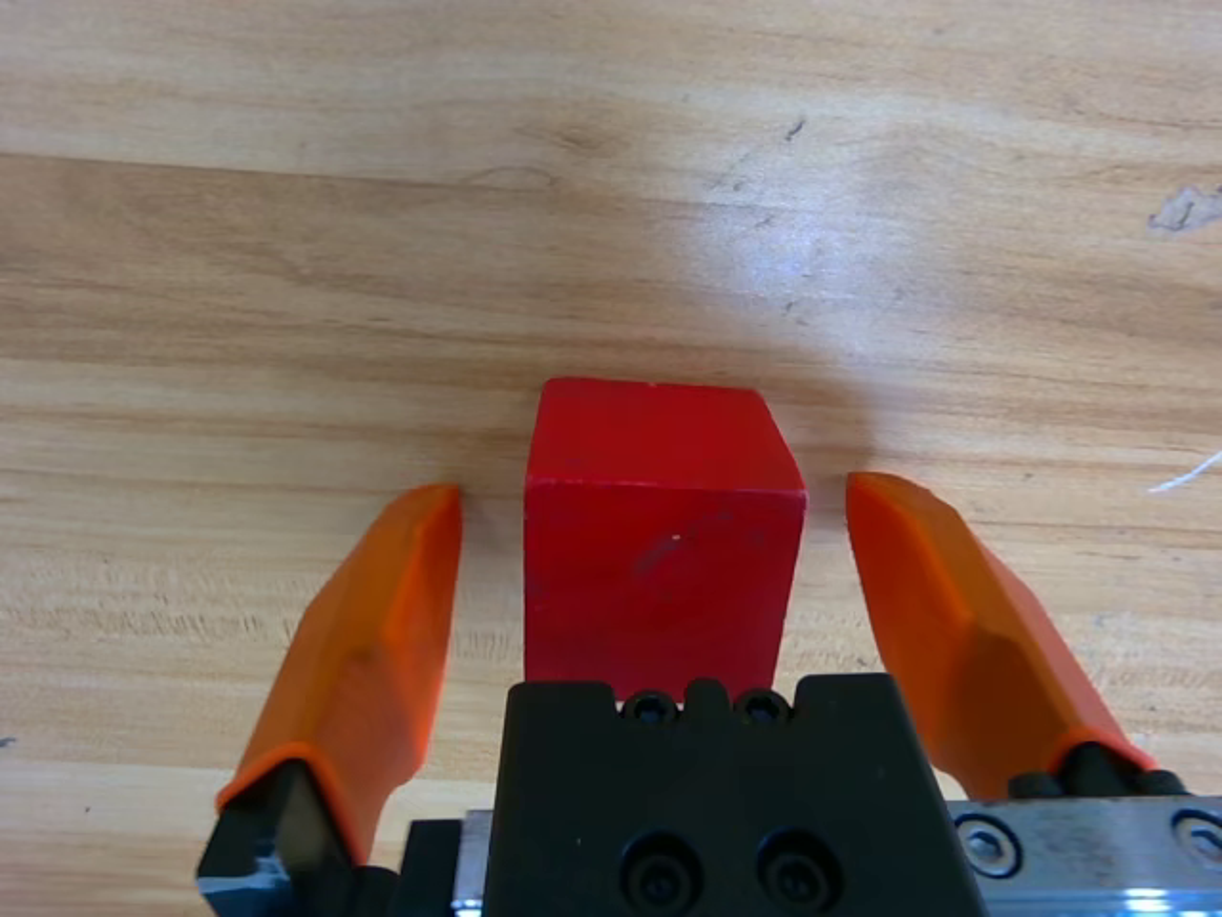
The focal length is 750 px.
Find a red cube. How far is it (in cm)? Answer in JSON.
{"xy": [663, 488], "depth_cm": 10.2}
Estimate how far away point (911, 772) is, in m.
0.070
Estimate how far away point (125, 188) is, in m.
0.124
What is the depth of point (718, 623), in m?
0.111
